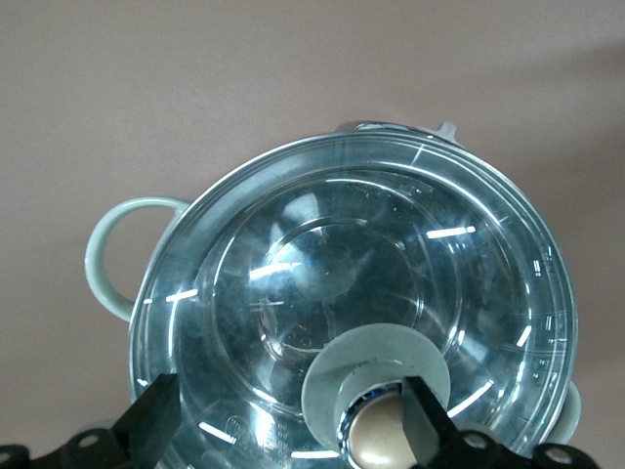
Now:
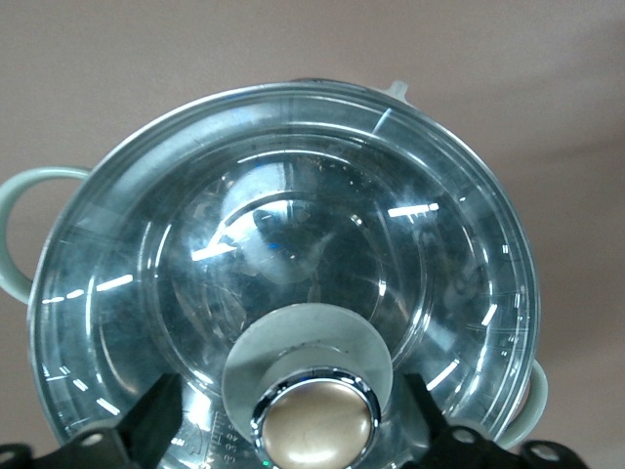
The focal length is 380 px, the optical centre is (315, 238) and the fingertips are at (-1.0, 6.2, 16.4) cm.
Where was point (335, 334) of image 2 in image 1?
[402, 351]
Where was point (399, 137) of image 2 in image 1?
[446, 171]
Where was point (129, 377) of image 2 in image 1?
[196, 389]
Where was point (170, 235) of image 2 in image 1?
[226, 259]
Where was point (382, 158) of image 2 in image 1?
[423, 187]
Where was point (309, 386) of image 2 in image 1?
[391, 397]
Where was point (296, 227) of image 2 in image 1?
[338, 248]
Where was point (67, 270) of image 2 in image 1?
[159, 289]
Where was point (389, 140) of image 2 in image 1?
[435, 174]
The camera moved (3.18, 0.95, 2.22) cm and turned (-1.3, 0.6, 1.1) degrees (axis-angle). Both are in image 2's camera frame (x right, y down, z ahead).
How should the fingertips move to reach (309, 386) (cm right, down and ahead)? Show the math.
Same point in image 1: (391, 397)
Lens distortion: small
With the camera's turn undone = (391, 397) rotated by (1.3, -0.6, -1.1) degrees = (389, 385)
Shift in x = 389 − 309 = 80 px
Pixels from centre = 389 − 315 = 74 px
Depth = (focal length × move right − pixels from centre × move ahead) ÷ shift = (380 × 3.18 − 74 × 2.22) ÷ 80 = (1208.4 − 164.28) ÷ 80 = 1044.12 ÷ 80 = 13.1 cm
Right of the camera = (x − centre x) × depth ÷ focal length = (309 − 315) × 13.1 ÷ 380 = -0.2 cm
Down from the camera = (y − centre y) × depth ÷ focal length = (386 − 238) × 13.1 ÷ 380 = 5.1 cm
Offset = (right, down, depth) − fingertips = (-0.2, 5.1, 13.1) − (-1.0, 6.2, 16.4) = (0.8, -1.1, -3.3) cm
Between the fingers? maybe
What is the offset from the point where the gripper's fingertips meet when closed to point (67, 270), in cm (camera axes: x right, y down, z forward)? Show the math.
Same point in image 1: (159, 289)
Lens distortion: small
With the camera's turn undone = (159, 289) rotated by (1.3, -0.6, -1.1) degrees = (156, 283)
Shift in x = 156 − 67 = 89 px
Pixels from centre = 156 − 315 = -159 px
Depth = (focal length × move right − pixels from centre × move ahead) ÷ shift = (380 × 3.18 − (-159) × 2.22) ÷ 89 = (1208.4 − (-352.98)) ÷ 89 = 1561.38 ÷ 89 = 17.5 cm
Right of the camera = (x − centre x) × depth ÷ focal length = (67 − 315) × 17.5 ÷ 380 = -11.4 cm
Down from the camera = (y − centre y) × depth ÷ focal length = (270 − 238) × 17.5 ÷ 380 = 1.5 cm
Offset = (right, down, depth) − fingertips = (-11.4, 1.5, 17.5) − (-1.0, 6.2, 16.4) = (-10.4, -4.7, 1.1) cm
Between the fingers? no
